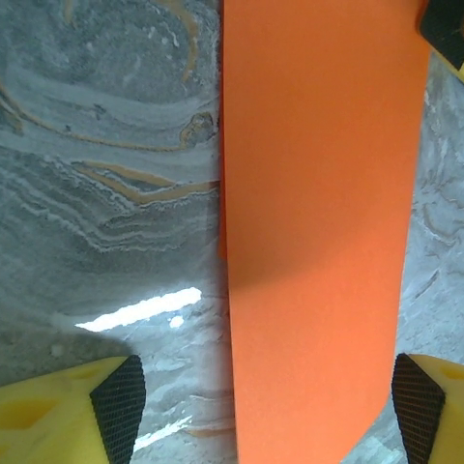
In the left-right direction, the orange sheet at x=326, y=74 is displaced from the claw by 16 mm to the right.
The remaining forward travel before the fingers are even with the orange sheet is 50 mm.
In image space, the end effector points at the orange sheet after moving up.
